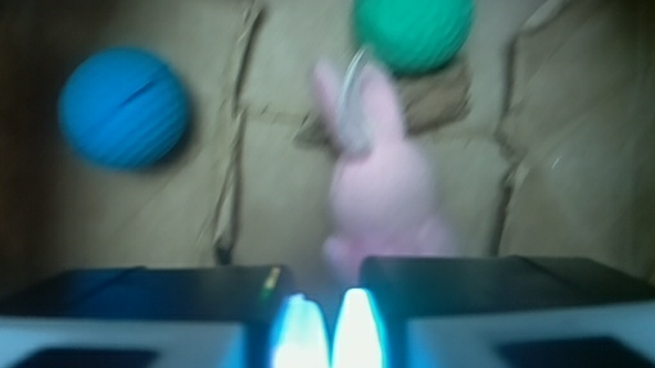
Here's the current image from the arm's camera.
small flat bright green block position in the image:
Small flat bright green block not found.
pink bunny (x, y):
383,185
green ball (x, y):
414,9
the blue ball grip opening:
4.1 cm.
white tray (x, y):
Not found.
